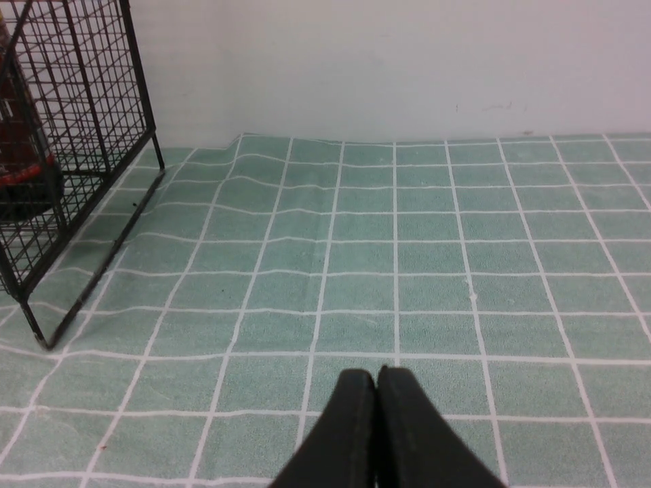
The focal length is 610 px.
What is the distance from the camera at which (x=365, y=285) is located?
0.399 m

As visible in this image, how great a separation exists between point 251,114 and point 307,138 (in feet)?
0.185

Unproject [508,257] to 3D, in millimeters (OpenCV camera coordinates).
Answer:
(124, 9, 411)

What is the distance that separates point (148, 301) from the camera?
403 mm

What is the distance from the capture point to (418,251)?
42.6 centimetres

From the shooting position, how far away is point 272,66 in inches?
21.60

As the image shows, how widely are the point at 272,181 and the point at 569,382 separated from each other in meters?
0.299

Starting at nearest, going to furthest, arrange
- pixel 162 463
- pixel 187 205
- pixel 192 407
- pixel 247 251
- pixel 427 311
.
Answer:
pixel 162 463 < pixel 192 407 < pixel 427 311 < pixel 247 251 < pixel 187 205

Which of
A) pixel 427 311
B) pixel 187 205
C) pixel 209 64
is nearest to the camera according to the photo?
pixel 427 311

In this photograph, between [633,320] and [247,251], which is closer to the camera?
[633,320]

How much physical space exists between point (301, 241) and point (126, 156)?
0.161m

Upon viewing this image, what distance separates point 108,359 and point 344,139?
0.314m

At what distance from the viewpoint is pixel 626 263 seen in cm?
39.4

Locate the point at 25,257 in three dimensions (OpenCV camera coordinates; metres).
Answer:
(-0.193, 0.009, 0.410)

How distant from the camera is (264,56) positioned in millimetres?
544

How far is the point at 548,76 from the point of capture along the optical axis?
532 mm

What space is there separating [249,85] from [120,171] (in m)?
0.151

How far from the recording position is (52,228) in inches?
16.12

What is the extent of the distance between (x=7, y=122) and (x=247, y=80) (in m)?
0.225

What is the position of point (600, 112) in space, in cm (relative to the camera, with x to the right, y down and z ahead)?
(24.7, -11.9, 54.6)

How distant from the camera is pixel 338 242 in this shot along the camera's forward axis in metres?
0.444

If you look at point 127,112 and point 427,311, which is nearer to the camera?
point 427,311

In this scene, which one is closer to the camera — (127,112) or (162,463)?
(162,463)
